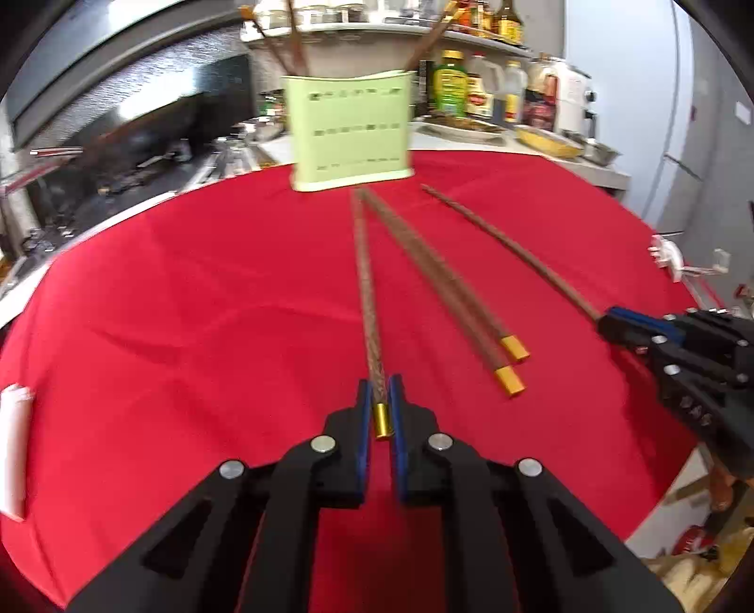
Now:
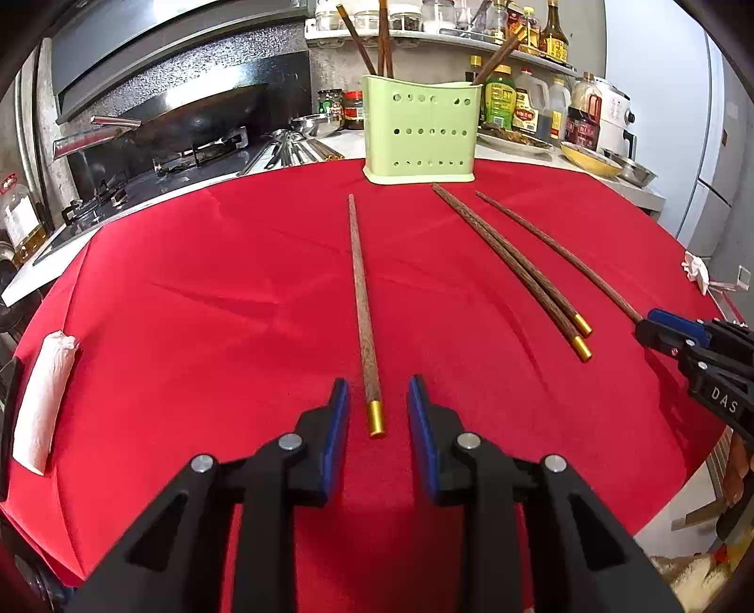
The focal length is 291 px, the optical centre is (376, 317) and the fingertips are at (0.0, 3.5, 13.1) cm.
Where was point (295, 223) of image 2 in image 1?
[214, 247]
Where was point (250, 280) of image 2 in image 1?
[165, 319]
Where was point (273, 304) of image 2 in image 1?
[180, 348]
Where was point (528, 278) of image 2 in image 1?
[446, 295]
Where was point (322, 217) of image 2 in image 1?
[240, 238]
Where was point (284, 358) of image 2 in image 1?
[188, 408]
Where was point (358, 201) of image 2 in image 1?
[280, 214]
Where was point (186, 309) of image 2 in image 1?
[113, 355]
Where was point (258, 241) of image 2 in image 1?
[177, 272]
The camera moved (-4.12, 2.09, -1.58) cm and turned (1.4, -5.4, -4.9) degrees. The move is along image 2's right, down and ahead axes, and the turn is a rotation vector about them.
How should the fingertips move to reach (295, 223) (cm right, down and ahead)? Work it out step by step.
Same point in image 1: (214, 247)
Lens distortion: too large to triangulate
Depth by eye: about 25.6 cm
Right of the camera: about -7.6 cm
Down from the camera: about -8.9 cm
Offset = (right, down, depth) - fingertips = (-7.6, -8.9, 25.6) - (0.0, 3.5, 13.1) = (-7.6, -12.4, 12.5) cm
Is that point where the fingertips would close? no
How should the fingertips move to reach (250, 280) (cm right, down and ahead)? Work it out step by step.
Same point in image 1: (165, 319)
Lens distortion: too large to triangulate
Depth by eye: about 19.7 cm
Right of the camera: about -9.1 cm
Down from the camera: about -2.7 cm
Offset = (right, down, depth) - fingertips = (-9.1, -2.7, 19.7) - (0.0, 3.5, 13.1) = (-9.1, -6.2, 6.6) cm
Is that point where the fingertips would close? no
